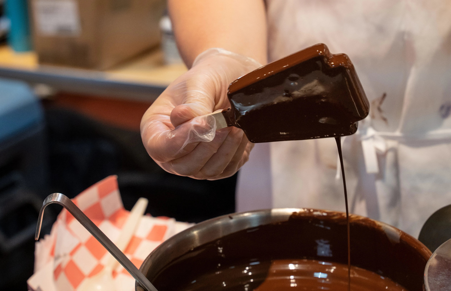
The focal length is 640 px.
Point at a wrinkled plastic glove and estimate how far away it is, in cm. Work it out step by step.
Pixel: (190, 122)
Edges: (181, 175), (221, 49)
Size in the image = √((221 − 181)² + (175 − 49)²) = 132 px
Physical size ≈ 11.0 cm
Distance from the camera = focal length × physical size / size in the image = 640 × 11.0 / 132 = 53.3 cm
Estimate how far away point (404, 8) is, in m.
0.61
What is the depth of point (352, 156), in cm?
65.9
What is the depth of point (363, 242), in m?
0.52
